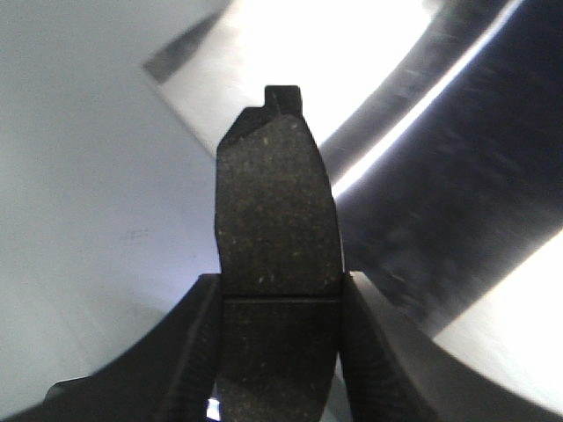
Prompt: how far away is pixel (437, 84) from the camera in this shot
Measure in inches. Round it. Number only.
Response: 12

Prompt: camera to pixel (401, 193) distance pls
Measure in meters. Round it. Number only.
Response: 0.31

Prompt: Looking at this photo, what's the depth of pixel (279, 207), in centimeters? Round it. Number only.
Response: 12

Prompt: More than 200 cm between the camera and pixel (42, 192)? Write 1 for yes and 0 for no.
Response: 0

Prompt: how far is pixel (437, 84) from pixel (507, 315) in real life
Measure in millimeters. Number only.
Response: 159

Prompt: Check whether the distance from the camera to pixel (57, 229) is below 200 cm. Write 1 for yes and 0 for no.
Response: 1

